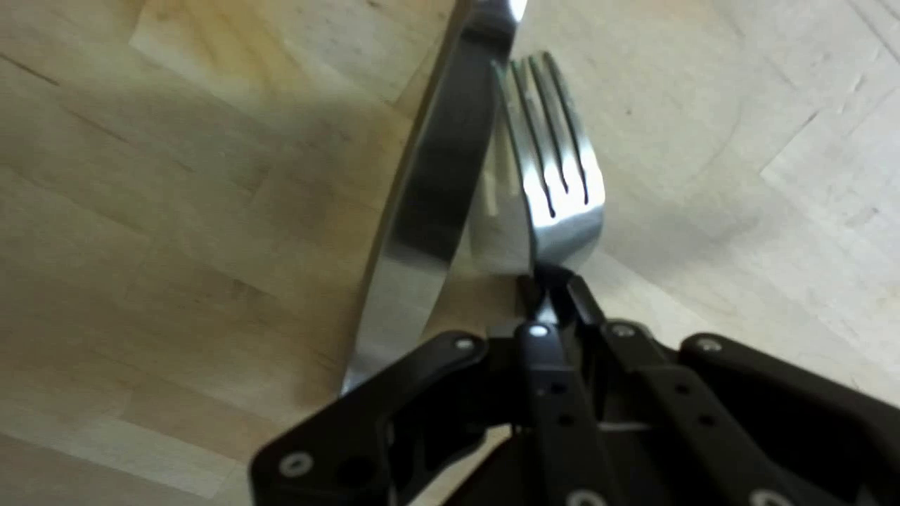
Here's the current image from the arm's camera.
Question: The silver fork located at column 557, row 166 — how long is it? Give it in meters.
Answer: 0.063 m, roughly.

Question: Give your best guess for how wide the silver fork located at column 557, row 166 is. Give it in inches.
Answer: Around 0.9 in across.

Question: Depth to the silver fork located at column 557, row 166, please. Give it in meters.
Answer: Close to 0.143 m.

